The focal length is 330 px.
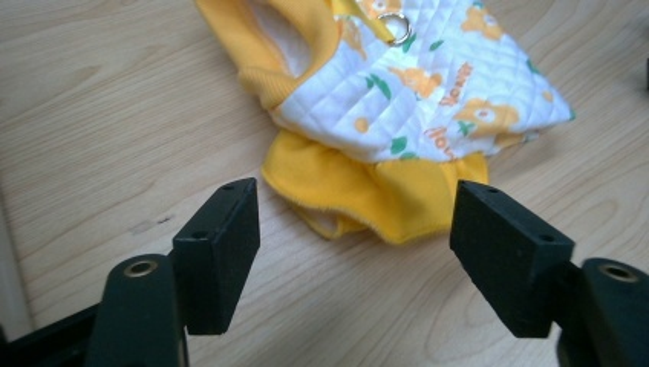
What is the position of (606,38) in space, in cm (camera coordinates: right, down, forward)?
(19.9, -10.2, 23.3)

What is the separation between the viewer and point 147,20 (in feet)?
0.710

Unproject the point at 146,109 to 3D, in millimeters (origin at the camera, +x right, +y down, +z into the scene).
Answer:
(-97, -40, 179)

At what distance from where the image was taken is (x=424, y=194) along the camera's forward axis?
0.117 metres

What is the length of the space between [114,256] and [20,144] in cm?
8.3

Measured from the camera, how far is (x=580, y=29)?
0.777 feet

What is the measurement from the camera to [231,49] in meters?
0.177

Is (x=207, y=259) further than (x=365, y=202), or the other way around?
(x=365, y=202)

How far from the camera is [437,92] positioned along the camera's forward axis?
172 millimetres

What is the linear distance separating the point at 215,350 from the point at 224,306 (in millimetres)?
66

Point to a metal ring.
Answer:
[397, 26]

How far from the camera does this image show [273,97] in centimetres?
13.8

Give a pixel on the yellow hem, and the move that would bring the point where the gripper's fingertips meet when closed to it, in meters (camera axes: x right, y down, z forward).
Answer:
[383, 190], offset (0.014, -0.005, 0.021)

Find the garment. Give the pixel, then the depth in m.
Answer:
[429, 92], 0.173 m

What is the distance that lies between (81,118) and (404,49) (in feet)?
0.599

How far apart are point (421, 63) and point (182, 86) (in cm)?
13.6

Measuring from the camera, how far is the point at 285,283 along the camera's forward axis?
13.7cm

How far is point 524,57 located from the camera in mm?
174

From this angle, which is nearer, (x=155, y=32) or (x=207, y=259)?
(x=207, y=259)

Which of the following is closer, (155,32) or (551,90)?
(551,90)
